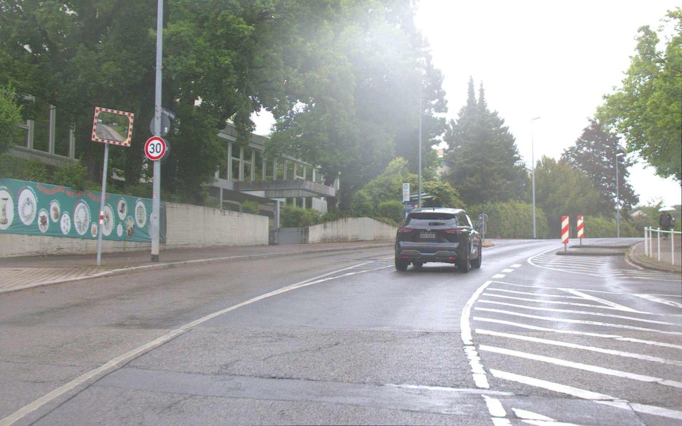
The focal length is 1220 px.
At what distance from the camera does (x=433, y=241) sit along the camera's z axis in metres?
29.2

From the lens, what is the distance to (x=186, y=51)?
33632 mm

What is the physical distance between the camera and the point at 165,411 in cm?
881

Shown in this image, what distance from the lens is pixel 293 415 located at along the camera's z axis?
852cm

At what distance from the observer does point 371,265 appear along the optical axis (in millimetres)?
31390

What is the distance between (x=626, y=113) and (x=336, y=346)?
65.8m

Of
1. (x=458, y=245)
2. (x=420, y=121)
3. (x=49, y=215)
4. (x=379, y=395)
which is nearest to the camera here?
(x=379, y=395)

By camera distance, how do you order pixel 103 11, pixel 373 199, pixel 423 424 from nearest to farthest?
pixel 423 424, pixel 103 11, pixel 373 199

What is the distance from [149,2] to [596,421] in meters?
29.8

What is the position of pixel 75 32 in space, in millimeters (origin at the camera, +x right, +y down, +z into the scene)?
(-7503, -4974, 34631)

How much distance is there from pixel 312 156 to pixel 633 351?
5768cm

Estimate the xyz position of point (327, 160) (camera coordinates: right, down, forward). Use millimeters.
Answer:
(-603, -2576, 65102)

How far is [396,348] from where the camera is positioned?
12471 mm

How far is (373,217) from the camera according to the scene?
67.4m

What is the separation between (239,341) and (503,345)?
2.93 meters

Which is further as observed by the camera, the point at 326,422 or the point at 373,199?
the point at 373,199

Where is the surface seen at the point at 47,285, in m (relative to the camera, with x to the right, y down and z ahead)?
(-5.19, 1.36, 21.69)

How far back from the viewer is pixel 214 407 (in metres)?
8.98

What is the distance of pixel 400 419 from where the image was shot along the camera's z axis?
27.5 ft

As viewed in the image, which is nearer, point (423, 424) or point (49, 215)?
point (423, 424)

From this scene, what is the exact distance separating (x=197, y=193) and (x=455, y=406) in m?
38.4

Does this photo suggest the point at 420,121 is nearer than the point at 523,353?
No

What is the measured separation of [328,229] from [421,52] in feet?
36.2
